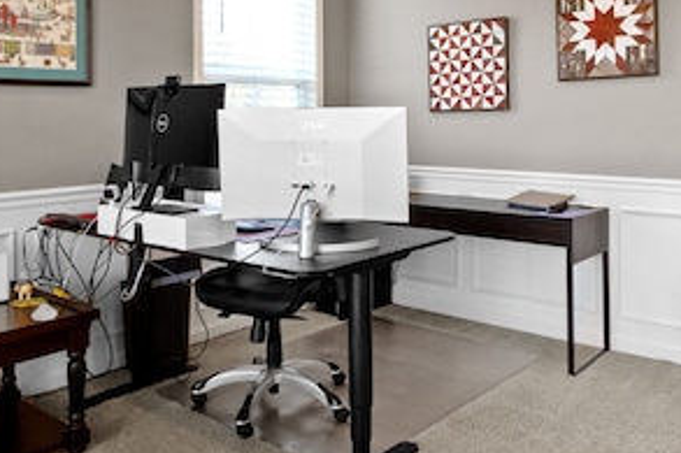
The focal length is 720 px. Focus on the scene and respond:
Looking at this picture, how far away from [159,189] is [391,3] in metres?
2.30

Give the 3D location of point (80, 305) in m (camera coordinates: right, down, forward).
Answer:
(-0.97, 0.28, 2.83)

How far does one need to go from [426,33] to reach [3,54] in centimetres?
238

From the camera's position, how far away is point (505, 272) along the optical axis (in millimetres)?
4177

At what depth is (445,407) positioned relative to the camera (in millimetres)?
3156

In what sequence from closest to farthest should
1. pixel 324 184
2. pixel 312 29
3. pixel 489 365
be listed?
pixel 324 184
pixel 489 365
pixel 312 29

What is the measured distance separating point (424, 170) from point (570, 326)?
145 centimetres

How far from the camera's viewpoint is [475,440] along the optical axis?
112 inches

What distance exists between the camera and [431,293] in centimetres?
453

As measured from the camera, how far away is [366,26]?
463 cm

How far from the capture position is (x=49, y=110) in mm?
3279

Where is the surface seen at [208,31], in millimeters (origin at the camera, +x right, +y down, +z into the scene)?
(-732, -1091, 3916)

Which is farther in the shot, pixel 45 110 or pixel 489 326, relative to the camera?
pixel 489 326

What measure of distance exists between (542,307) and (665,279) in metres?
0.71

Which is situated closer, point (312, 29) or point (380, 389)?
point (380, 389)

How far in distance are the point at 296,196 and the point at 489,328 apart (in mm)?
2086

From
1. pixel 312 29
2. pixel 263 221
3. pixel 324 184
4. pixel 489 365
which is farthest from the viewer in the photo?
pixel 312 29

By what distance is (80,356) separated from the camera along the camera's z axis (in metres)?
2.74

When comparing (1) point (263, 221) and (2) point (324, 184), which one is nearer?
(2) point (324, 184)

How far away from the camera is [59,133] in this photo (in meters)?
3.32

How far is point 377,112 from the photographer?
2.44m

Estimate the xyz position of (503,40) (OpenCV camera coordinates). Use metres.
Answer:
(0.93, -1.06, 3.95)

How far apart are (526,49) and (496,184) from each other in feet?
2.60
